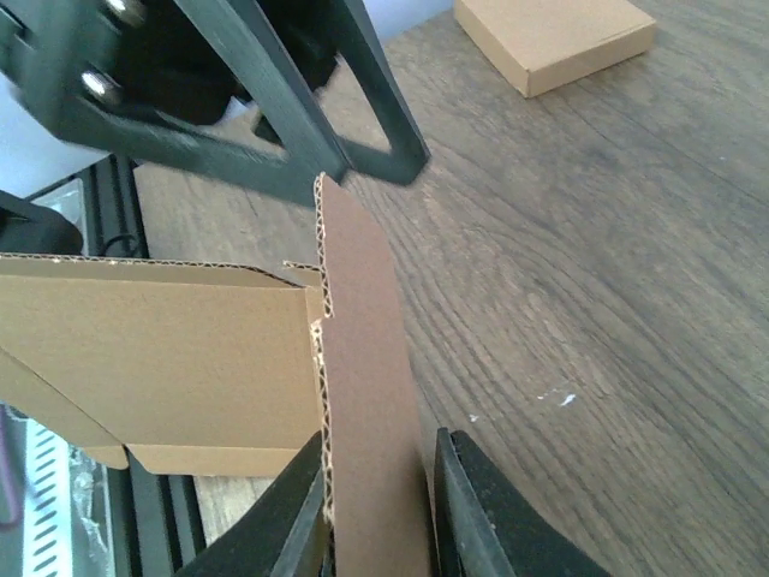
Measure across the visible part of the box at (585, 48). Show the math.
True size ≈ 17.2 cm
Opposite edges: (480, 48), (648, 48)
Size in pixels = 648 - 480 = 168 px
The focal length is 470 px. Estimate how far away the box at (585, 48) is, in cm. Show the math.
Depth = focal length * true size / size in pixels = 470 * 17.2 / 168 = 48.1 cm
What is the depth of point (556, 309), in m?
0.347
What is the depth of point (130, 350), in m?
0.178
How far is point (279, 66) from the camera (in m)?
0.107
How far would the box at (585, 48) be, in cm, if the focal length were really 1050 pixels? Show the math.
Depth = focal length * true size / size in pixels = 1050 * 17.2 / 168 = 107.5 cm
